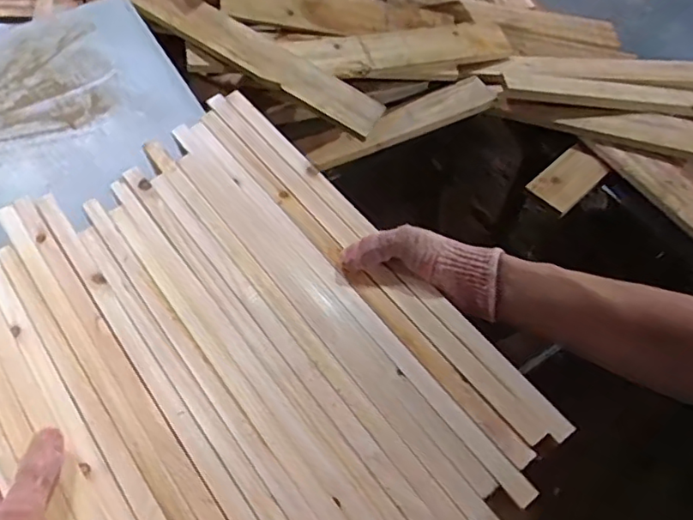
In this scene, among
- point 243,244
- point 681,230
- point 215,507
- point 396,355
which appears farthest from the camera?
point 681,230

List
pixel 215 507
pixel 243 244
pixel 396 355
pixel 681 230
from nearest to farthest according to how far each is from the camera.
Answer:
pixel 215 507
pixel 396 355
pixel 243 244
pixel 681 230

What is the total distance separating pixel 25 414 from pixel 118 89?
0.495 meters

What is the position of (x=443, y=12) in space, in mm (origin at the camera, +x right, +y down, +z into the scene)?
(195, -500, 1170)

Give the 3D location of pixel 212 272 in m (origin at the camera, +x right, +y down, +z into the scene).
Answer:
(-0.130, 0.012, 0.546)

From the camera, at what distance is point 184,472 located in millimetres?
450

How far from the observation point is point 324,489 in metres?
0.449

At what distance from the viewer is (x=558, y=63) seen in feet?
3.714

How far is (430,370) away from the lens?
1.629 feet

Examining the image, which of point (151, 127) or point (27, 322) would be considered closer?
point (27, 322)

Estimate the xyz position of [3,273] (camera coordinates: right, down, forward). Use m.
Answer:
(-0.330, 0.013, 0.532)

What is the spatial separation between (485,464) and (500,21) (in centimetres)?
99.3

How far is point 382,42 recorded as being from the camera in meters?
1.040

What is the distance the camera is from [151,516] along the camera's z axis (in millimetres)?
430

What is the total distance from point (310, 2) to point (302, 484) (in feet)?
2.794

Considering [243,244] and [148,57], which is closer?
[243,244]

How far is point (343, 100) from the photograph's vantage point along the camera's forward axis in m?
0.924

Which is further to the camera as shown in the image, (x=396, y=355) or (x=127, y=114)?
(x=127, y=114)

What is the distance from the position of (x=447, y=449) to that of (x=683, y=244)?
2.329 ft

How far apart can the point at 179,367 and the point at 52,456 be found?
119mm

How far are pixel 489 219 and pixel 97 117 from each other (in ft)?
3.315

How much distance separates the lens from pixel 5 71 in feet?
2.592

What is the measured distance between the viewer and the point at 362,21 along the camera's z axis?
1.067 m
